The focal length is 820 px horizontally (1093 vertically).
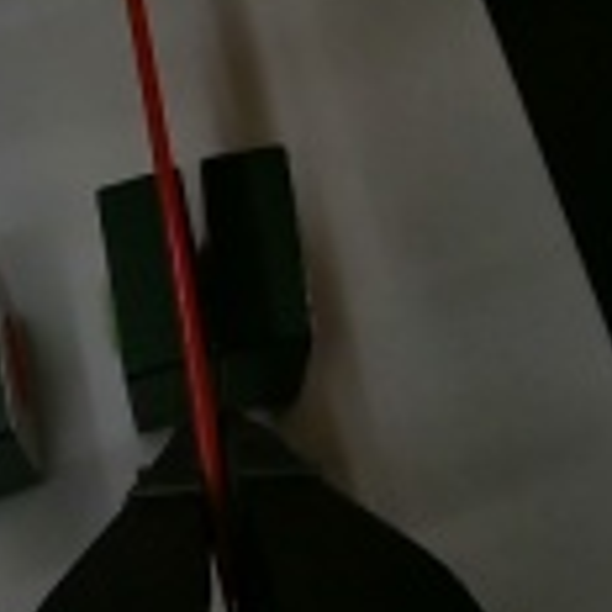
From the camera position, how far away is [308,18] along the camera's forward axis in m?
0.22

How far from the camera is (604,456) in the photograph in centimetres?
19.3

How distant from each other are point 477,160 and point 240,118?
0.06 metres

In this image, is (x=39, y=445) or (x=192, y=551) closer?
(x=192, y=551)

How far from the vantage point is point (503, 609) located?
0.597ft

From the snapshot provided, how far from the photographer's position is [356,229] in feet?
0.67

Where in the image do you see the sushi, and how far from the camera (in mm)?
[255,266], 160 mm

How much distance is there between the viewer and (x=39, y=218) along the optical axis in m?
0.20

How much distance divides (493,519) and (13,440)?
106 millimetres

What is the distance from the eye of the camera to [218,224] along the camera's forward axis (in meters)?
0.16

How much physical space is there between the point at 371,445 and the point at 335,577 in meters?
0.10

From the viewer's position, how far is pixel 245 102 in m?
0.21

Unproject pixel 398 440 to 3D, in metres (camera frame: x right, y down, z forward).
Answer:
(0.021, 0.023, 0.191)

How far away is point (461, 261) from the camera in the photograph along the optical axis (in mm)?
204

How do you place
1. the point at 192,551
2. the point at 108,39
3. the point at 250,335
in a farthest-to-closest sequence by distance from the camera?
the point at 108,39, the point at 250,335, the point at 192,551

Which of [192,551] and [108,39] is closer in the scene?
[192,551]

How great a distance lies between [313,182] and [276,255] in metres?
0.05

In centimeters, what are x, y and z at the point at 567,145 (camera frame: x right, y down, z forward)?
(6.5, -3.0, 21.6)
